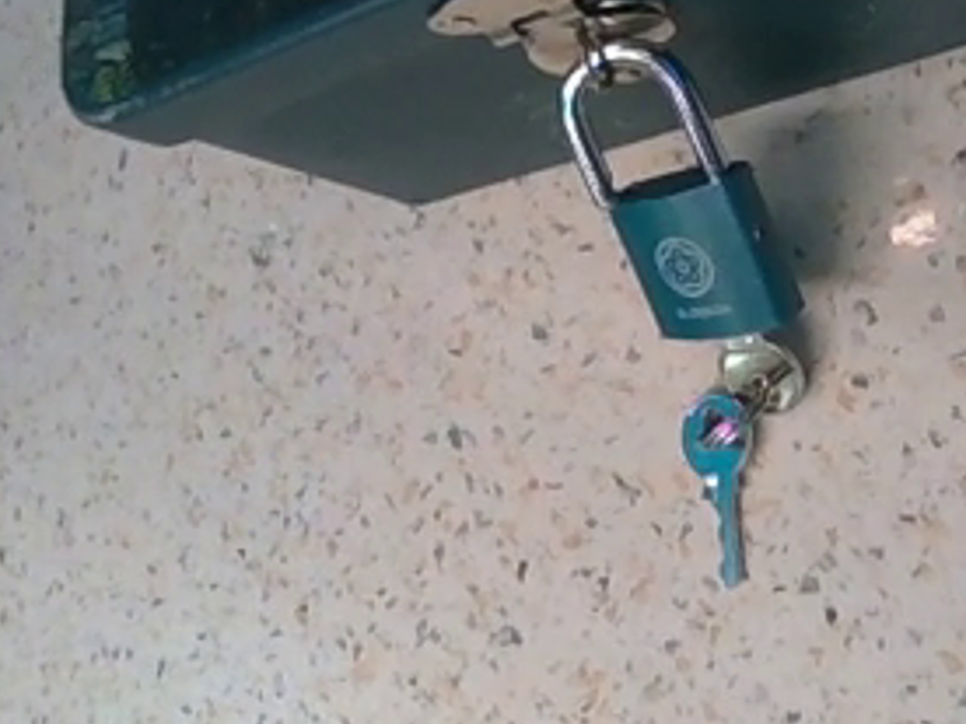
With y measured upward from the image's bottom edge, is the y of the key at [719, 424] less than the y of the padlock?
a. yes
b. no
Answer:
a.
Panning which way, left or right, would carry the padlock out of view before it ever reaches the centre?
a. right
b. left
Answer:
b.
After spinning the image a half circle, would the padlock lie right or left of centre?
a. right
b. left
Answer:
b.
